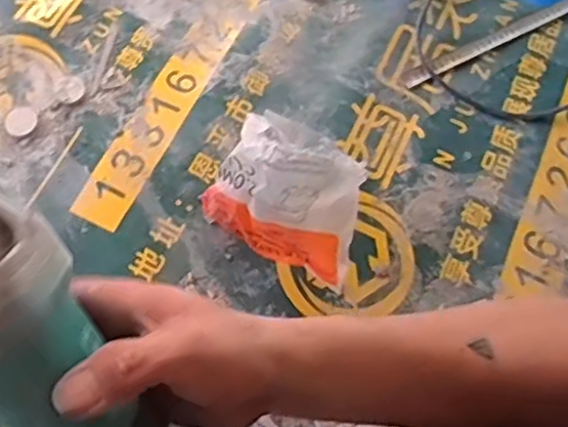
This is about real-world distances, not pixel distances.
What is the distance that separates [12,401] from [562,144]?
0.769m

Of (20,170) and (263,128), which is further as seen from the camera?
(20,170)

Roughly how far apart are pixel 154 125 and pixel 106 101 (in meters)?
0.074

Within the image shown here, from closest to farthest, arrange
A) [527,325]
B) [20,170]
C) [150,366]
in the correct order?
[150,366]
[527,325]
[20,170]

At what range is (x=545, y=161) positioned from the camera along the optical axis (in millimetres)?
856

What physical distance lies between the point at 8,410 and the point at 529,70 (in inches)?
31.81

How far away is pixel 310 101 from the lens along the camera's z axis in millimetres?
854

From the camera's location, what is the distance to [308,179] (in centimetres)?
69.3

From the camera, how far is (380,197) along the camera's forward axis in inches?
32.45

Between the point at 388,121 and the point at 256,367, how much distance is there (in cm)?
57.9

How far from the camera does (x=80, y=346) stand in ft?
1.005

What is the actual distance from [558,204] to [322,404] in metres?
0.575

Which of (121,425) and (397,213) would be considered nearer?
(121,425)

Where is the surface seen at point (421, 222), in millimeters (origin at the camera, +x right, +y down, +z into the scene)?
(164, 9, 813)

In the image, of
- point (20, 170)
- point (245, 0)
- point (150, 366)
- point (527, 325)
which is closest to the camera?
point (150, 366)

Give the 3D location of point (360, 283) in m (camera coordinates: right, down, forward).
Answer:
(0.088, 0.080, 0.792)

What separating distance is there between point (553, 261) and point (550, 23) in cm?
34.9

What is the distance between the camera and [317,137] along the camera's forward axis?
2.666 ft

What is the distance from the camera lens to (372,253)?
2.622 feet

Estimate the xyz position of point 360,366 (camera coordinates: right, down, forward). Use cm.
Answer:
(4.1, 8.2, 37.1)

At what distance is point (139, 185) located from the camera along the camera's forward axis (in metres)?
0.798

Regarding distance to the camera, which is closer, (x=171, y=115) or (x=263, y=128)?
(x=263, y=128)

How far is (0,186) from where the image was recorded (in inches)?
31.01
